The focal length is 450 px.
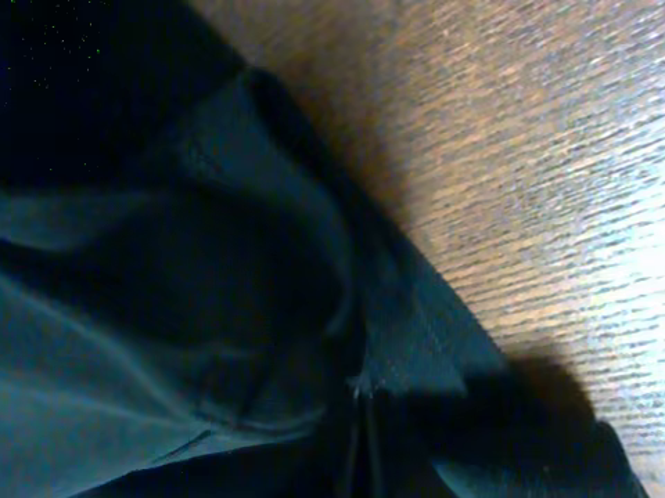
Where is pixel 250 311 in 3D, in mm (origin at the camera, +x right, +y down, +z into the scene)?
(-19, 15, 106)

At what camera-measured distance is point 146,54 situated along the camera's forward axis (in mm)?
89

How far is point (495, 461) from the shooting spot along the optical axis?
102mm

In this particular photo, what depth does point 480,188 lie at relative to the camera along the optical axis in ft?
0.277

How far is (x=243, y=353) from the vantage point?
0.110 metres

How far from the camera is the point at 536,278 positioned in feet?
0.292

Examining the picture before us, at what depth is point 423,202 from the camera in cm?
9.0

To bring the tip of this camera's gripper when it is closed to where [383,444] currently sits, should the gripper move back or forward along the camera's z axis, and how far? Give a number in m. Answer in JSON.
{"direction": "back", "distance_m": 0.028}

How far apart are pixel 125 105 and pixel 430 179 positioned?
0.210ft

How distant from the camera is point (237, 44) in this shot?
0.286 feet

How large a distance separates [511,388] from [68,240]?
0.109m

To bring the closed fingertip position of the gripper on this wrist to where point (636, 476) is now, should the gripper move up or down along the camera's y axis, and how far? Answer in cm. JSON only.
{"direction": "down", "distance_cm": 2.0}

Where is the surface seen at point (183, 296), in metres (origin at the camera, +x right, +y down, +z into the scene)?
(-0.035, 0.011, 0.107)

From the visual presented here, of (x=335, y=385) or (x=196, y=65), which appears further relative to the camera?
(x=335, y=385)

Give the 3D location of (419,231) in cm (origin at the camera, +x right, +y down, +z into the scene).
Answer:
(1.8, -0.4, 9.3)

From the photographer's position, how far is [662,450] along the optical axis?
98 mm

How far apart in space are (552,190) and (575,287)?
0.021m

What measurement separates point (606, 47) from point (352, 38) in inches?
1.64

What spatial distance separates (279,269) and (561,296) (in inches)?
2.36

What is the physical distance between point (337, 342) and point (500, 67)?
0.067 meters

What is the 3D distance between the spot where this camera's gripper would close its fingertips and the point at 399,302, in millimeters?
25

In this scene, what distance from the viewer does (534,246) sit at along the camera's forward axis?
0.086 meters

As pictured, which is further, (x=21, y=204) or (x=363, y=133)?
(x=21, y=204)

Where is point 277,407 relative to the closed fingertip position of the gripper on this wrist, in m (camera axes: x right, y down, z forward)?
(-0.020, 0.005, 0.019)
